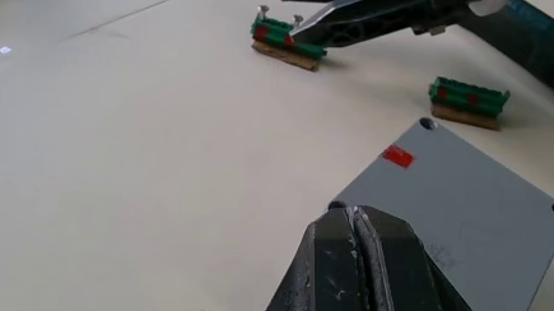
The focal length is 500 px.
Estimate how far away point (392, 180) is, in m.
0.189
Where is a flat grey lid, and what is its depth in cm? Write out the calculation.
Pixel: (468, 217)
Edges: (387, 147), (540, 283)
Size in pixels = √((540 − 387)² + (283 − 147)²) = 205 px
True size ≈ 7.4 cm
Depth = focal length × true size / size in pixels = 500 × 7.4 / 205 = 18.0 cm
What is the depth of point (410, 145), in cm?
20.4
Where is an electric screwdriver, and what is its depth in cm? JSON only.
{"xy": [546, 45], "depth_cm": 35.3}
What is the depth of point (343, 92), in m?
0.307
